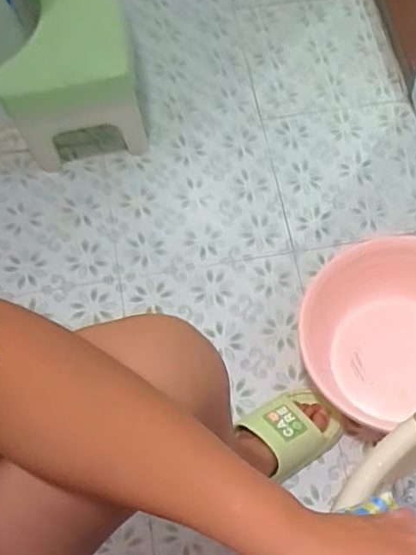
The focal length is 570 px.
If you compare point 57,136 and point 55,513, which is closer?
point 55,513

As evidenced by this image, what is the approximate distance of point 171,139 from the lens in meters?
1.23

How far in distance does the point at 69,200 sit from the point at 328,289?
1.752ft

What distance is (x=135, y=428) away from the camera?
338 millimetres

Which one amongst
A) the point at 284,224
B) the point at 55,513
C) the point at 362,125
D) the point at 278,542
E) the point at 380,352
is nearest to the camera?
the point at 278,542

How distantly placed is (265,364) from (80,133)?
586 mm

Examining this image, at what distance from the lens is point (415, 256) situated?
0.87m

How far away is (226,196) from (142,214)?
16.2cm

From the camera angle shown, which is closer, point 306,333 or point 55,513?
point 55,513

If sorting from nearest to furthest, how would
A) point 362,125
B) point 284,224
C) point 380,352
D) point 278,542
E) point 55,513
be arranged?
point 278,542 → point 55,513 → point 380,352 → point 284,224 → point 362,125

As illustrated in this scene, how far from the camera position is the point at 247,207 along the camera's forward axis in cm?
110.4

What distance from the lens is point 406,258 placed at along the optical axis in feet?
2.87

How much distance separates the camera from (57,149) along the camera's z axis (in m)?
1.29

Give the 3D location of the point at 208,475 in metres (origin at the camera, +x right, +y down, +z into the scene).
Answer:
(-0.001, 0.117, 0.326)

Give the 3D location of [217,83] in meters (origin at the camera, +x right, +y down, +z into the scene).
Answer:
(0.036, -0.368, 1.314)

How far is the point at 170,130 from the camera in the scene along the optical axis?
1.28 metres

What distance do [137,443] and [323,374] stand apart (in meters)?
0.63

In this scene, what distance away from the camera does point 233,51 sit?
1350mm

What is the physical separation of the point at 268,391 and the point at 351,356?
0.15 m

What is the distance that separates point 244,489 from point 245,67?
1135 mm

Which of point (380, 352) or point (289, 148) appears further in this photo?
point (289, 148)

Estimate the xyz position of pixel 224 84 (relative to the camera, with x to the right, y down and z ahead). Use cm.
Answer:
(4.9, -36.6, 130.8)

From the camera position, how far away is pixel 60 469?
0.34 metres
